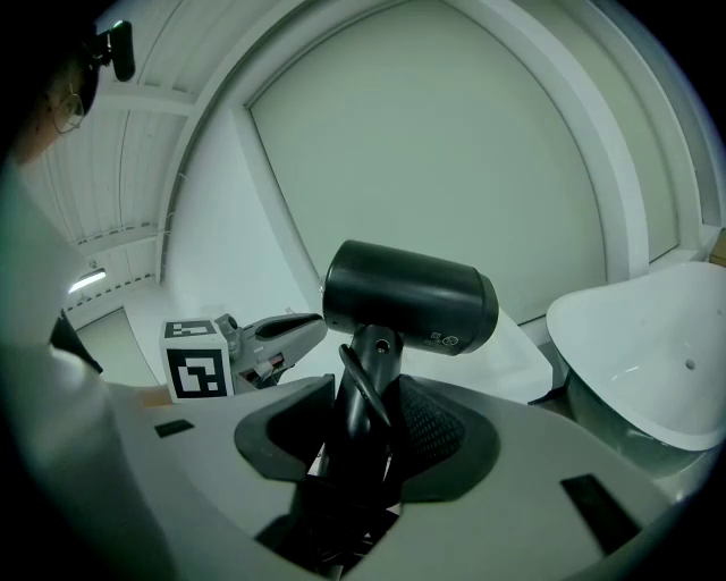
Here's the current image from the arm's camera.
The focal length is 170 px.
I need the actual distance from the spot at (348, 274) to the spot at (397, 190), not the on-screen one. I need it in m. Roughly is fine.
~0.75 meters
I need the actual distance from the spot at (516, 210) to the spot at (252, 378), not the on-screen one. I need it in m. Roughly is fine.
~0.96 meters
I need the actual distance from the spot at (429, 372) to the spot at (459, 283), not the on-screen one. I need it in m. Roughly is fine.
~0.28 meters
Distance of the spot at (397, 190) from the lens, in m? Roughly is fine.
~0.70 meters
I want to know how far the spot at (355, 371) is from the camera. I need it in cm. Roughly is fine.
~10 centimeters
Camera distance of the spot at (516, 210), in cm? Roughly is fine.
~54 centimeters
